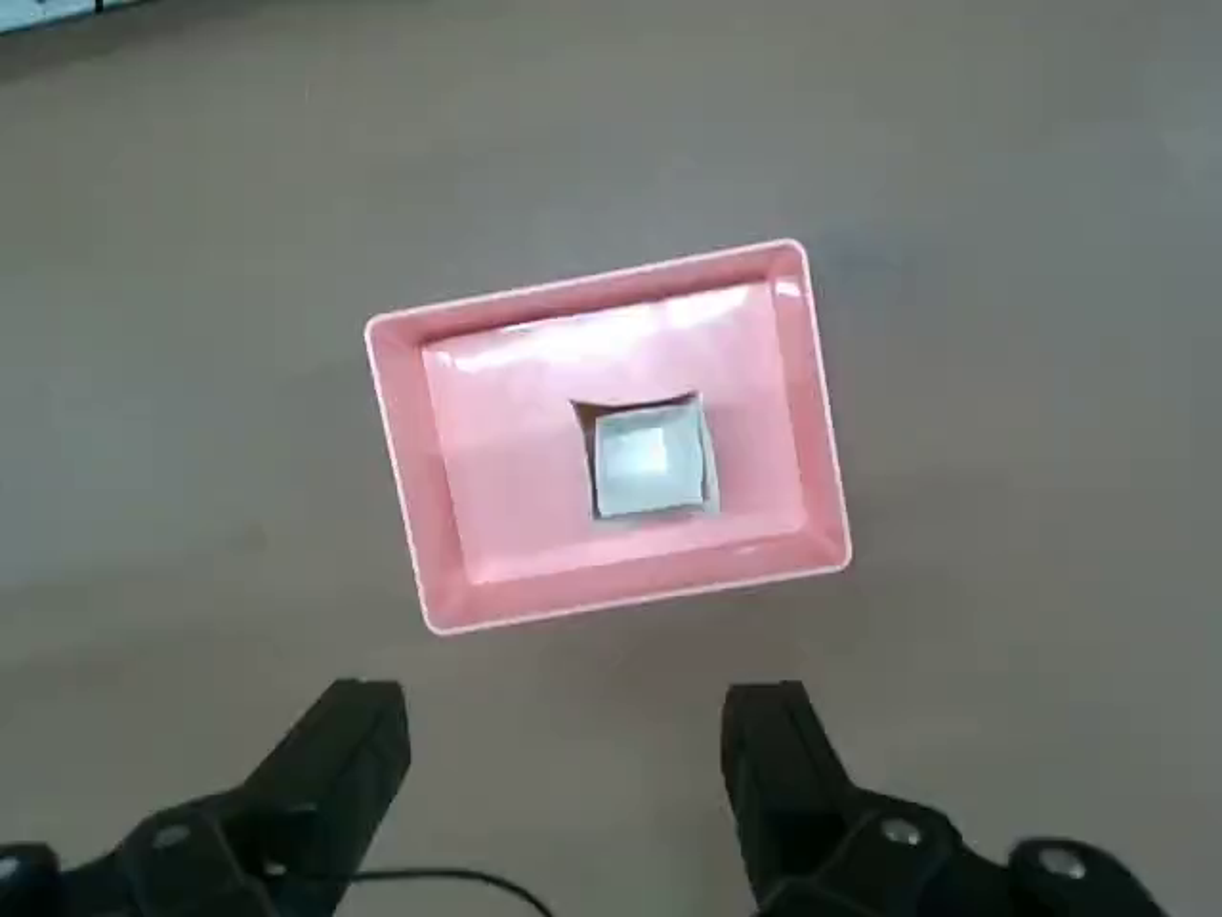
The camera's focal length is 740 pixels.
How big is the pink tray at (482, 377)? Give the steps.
True size ≈ 32.1 cm
Edge pixels: (396, 474), (827, 402)
Size in pixels = sqrt((827 - 396)^2 + (474 - 402)^2) = 437 px
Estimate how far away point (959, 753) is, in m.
0.649
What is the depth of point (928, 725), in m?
0.647
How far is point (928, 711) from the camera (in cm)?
64.6
